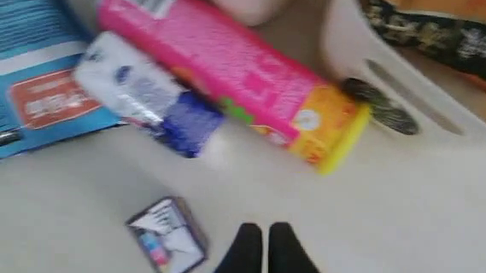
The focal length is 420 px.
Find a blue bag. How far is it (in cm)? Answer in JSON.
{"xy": [38, 55], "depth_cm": 30.9}
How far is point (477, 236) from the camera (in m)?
0.374
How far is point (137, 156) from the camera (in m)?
0.358
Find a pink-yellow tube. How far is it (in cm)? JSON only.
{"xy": [231, 65], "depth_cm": 31.0}
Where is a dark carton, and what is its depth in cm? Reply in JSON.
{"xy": [168, 239], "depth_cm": 26.4}
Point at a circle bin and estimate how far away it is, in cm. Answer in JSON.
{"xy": [346, 43], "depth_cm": 28.4}
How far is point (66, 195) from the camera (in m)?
0.348
